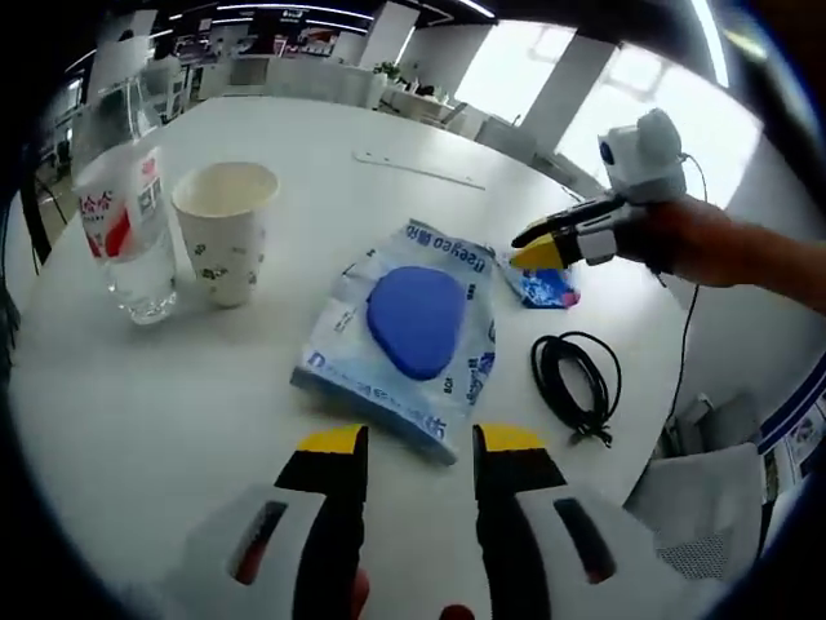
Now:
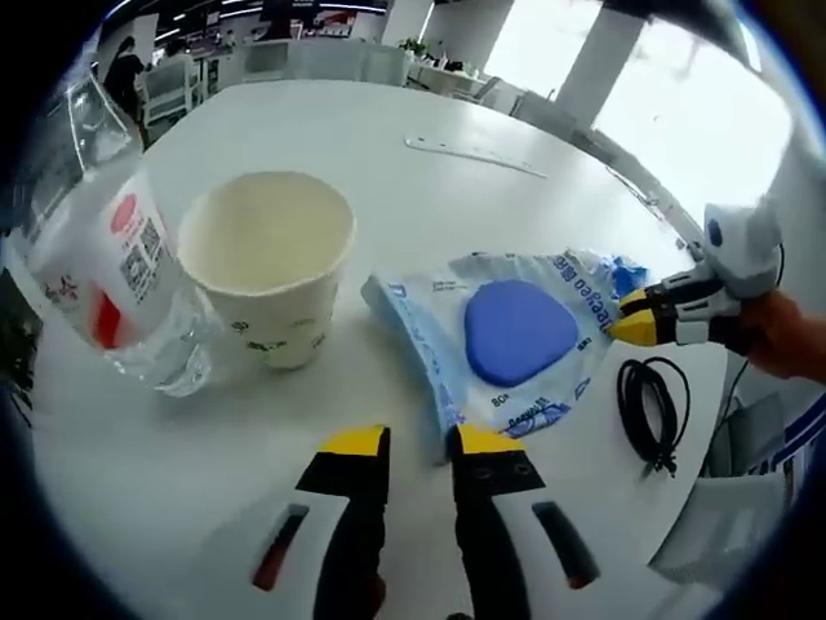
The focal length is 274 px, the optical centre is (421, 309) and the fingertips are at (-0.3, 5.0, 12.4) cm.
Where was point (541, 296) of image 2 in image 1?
[445, 281]
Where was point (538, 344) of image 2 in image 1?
[436, 322]
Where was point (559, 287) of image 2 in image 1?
[463, 270]
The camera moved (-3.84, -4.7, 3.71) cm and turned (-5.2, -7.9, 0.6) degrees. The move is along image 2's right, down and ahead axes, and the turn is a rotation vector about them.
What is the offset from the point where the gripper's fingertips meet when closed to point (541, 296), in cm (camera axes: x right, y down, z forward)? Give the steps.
In image 1: (445, 281)
Lens distortion: too large to triangulate
Depth by eye ≈ 20.8 cm
Right of the camera ≈ 9.8 cm
Down from the camera ≈ -1.1 cm
Offset = (right, down, depth) − fingertips = (9.8, -1.1, 20.8) − (-0.3, 5.0, 12.4) = (10.1, -6.1, 8.4) cm
Would closing now pinch that exact spot? no
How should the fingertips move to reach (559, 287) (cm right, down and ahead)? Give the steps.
In image 1: (463, 270)
Lens distortion: too large to triangulate
Depth by eye ≈ 22.3 cm
Right of the camera ≈ 12.4 cm
Down from the camera ≈ -2.0 cm
Offset = (right, down, depth) − fingertips = (12.4, -2.0, 22.3) − (-0.3, 5.0, 12.4) = (12.7, -7.0, 9.9) cm
Would closing now pinch that exact spot? no
